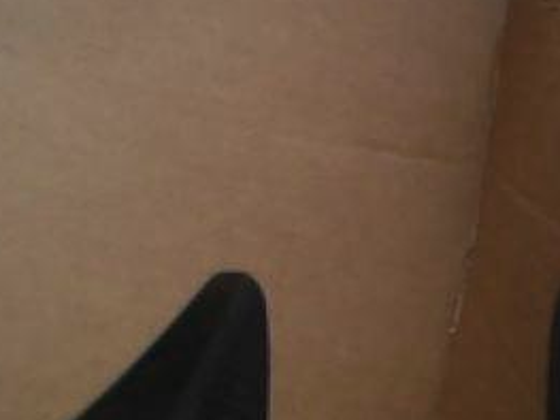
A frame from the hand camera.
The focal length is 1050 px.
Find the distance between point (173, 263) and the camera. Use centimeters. 24.7
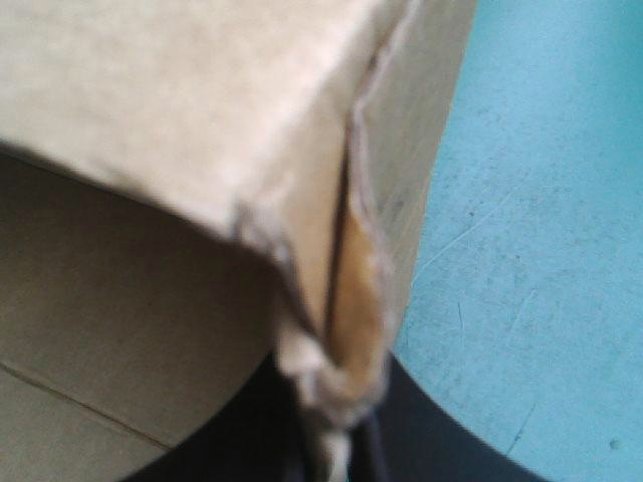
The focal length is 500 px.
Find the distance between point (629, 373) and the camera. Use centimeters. 21.8
